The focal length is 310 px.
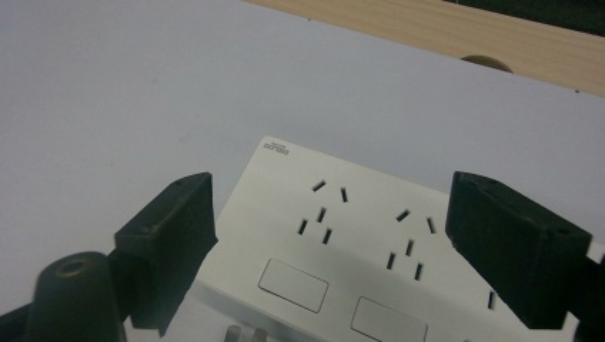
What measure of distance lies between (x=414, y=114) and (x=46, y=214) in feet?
0.802

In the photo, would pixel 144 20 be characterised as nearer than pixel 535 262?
No

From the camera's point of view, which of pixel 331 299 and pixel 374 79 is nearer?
pixel 331 299

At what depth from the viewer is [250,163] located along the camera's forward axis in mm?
171

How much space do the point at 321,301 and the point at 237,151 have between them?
0.363ft

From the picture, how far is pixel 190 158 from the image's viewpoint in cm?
20.3

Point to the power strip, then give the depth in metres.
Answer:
[343,241], 0.148 metres

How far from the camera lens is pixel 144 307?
67mm

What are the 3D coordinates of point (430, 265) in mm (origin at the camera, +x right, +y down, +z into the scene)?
(58, 43, 140)

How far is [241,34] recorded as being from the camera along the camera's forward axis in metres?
0.261

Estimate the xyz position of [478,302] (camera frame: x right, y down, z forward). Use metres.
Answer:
(0.076, 0.057, 0.132)

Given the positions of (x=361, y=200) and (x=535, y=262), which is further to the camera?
(x=361, y=200)

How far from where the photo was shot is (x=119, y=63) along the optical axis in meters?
0.251

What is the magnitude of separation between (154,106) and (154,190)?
7.0cm

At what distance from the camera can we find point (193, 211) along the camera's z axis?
0.082 meters

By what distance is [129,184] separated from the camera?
0.197 metres

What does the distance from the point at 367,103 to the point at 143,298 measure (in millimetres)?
188

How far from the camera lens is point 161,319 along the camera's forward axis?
0.224 ft
